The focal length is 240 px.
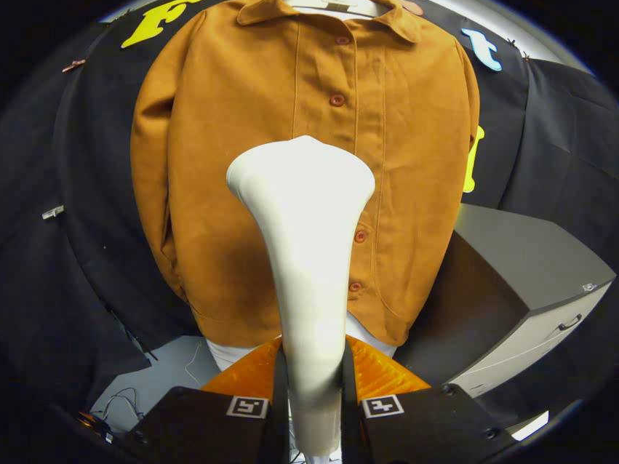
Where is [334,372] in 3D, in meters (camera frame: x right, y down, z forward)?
(0.012, 0.083, 0.103)

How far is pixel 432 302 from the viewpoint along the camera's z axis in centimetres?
30.5

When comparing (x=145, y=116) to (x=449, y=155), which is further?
(x=449, y=155)

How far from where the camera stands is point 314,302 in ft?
0.351

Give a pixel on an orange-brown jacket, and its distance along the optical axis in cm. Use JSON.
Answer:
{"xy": [224, 151], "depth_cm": 22.3}

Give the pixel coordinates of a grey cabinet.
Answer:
(523,289)

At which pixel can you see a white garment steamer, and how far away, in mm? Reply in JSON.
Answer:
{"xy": [307, 261], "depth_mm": 108}

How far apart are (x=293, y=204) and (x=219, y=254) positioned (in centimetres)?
18.5

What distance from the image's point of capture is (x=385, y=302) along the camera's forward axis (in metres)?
0.301

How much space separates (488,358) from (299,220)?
285 mm

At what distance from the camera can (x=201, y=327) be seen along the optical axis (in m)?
0.316

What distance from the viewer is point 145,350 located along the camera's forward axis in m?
0.961

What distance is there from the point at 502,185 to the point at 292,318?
3.497 feet

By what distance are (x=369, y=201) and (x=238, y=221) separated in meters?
0.148

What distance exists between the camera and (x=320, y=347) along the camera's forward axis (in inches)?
4.11

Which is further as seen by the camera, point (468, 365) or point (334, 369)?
point (468, 365)

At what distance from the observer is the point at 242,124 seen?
0.215m

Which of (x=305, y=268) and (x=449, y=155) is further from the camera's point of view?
(x=449, y=155)

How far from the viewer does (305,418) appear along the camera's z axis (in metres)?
0.101

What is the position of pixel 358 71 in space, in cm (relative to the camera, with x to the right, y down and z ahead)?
(5.1, -20.1, 19.8)
